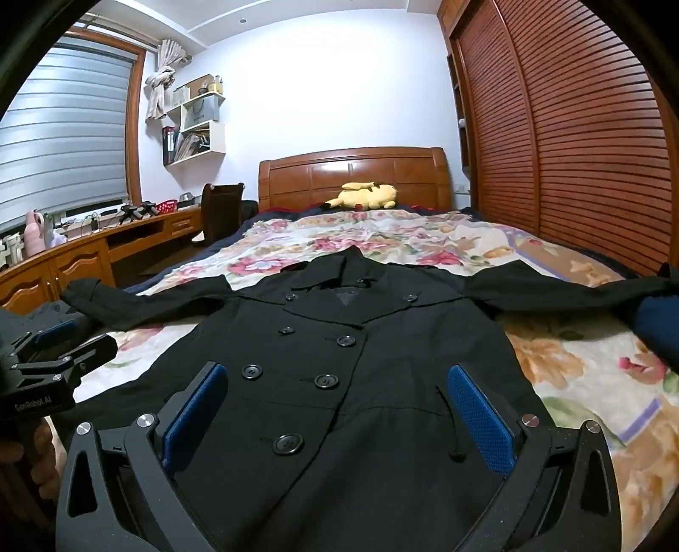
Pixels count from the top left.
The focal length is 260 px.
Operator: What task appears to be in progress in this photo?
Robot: It appears that a black coat laid out on a bed is being handled with grippers, possibly in order to fold it.
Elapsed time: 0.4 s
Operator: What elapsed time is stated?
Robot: The stated elapsed time is 0.4 s.
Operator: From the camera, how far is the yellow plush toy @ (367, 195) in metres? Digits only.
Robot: 1.80
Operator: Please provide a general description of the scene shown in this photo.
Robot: The photo shows a bedroom in which a black, buttoned coat is spread out on a bed with a floral cover. A yellow plush toy rests near the wooden headboard, with a slatted wooden wardrobe on the right and a wooden desk beneath a window with a closed blind on the left. Gripper jaws with blue pads are visible in the foreground.
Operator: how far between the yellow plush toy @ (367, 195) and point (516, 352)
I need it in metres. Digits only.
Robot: 1.71
